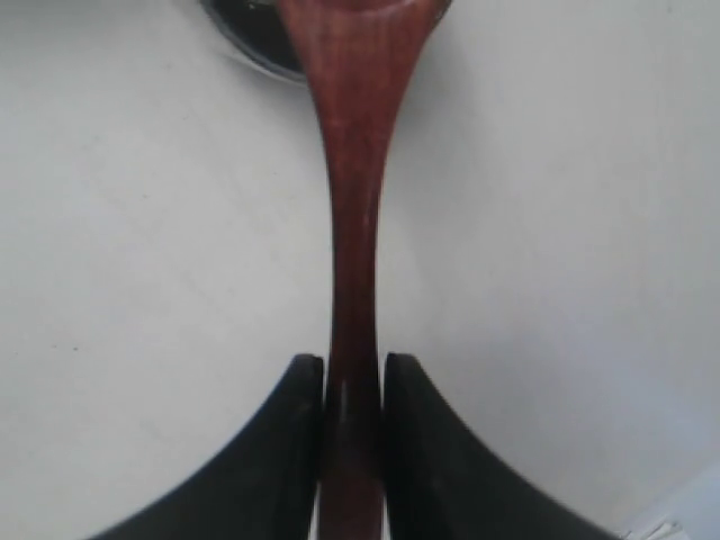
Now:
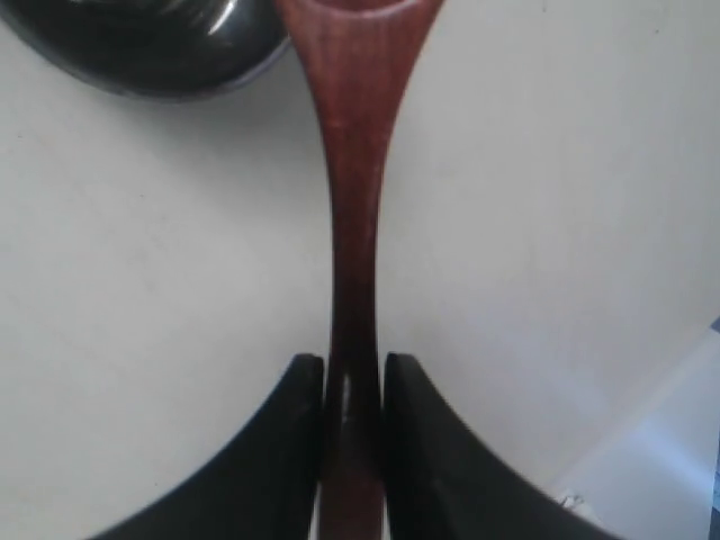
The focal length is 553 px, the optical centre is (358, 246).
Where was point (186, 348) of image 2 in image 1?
[301, 317]
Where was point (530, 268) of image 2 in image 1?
[640, 273]
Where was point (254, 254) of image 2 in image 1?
hidden
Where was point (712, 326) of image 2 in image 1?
out of view
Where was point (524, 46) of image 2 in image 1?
[647, 46]
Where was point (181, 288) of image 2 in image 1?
[302, 262]
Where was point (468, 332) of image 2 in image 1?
[569, 333]
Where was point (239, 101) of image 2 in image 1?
hidden
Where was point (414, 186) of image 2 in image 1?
[523, 181]
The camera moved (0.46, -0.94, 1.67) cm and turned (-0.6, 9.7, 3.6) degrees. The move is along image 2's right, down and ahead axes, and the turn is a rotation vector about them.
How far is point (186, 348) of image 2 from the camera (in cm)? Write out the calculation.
In image 1: (301, 317)
Lens distortion: small
With the camera's turn undone = (301, 317) rotated by (0.6, -9.7, -3.6) degrees = (209, 320)
Shift in y = 320 − 348 = -28 px
Pixels from centre = 320 − 246 = 74 px
Depth = (focal length × move down − pixels from centre × move ahead) / shift = (553 × (-0.94) − 74 × 1.67) / (-28) = (-519.82 − 123.58) / (-28) = -643.4 / (-28) = 23.0 cm
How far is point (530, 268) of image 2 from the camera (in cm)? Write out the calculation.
In image 1: (640, 273)
Lens distortion: small
With the camera's turn undone = (640, 273) rotated by (0.6, -9.7, -3.6) degrees = (531, 252)
Shift in y = 252 − 268 = -16 px
Pixels from centre = 252 − 246 = 6 px
Depth = (focal length × move down − pixels from centre × move ahead) / shift = (553 × (-0.94) − 6 × 1.67) / (-16) = (-519.82 − 10.02) / (-16) = -529.84 / (-16) = 33.1 cm
